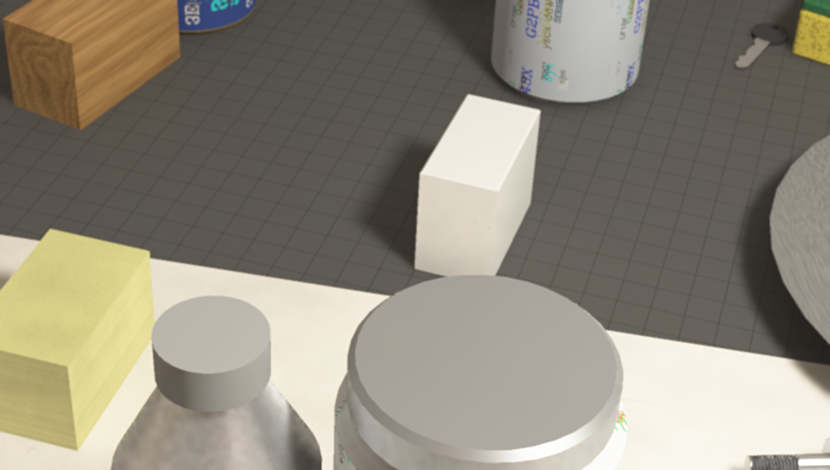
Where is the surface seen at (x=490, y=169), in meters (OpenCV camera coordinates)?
(0.031, -0.026, 0.644)

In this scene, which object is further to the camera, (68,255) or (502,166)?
(502,166)

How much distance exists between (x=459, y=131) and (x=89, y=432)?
0.648 feet

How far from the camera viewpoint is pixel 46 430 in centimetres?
57.7

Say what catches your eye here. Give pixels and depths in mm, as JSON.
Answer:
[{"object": "box", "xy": [476, 188], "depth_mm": 636}, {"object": "block", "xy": [70, 335], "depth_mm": 566}]

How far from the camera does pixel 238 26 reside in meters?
0.826

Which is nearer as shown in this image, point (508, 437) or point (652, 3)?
point (508, 437)

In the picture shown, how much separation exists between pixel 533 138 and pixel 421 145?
80 mm

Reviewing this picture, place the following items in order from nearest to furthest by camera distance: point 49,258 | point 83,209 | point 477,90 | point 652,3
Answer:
point 49,258 < point 83,209 < point 477,90 < point 652,3

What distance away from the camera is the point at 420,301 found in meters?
0.421

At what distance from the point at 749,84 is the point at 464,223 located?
226mm

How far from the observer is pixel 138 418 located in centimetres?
41.9

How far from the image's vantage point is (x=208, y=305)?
41.0cm

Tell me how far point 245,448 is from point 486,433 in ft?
0.214

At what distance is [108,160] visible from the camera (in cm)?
72.6

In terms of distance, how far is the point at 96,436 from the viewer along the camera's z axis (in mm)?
585

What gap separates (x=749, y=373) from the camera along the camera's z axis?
0.628 metres

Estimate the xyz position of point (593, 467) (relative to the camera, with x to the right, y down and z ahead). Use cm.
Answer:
(4.5, 5.8, 39.8)
